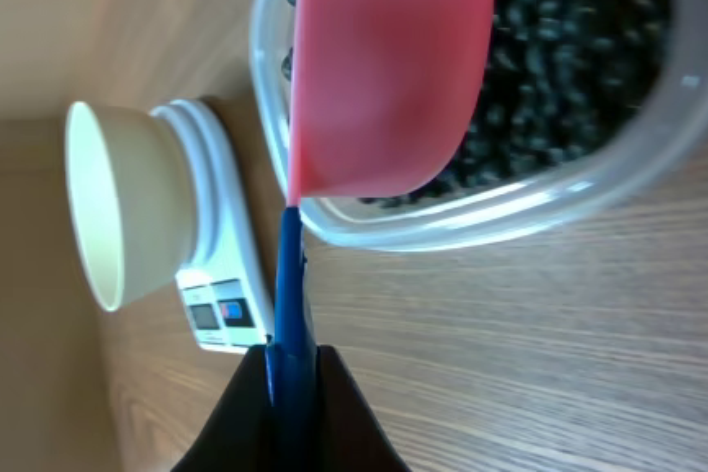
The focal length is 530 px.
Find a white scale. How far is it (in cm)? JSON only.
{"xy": [226, 301], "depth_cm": 42.7}
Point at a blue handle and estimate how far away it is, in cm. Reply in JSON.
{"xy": [291, 348], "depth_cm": 7.8}
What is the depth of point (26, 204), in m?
1.08
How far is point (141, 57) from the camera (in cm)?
59.2
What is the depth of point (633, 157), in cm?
10.7
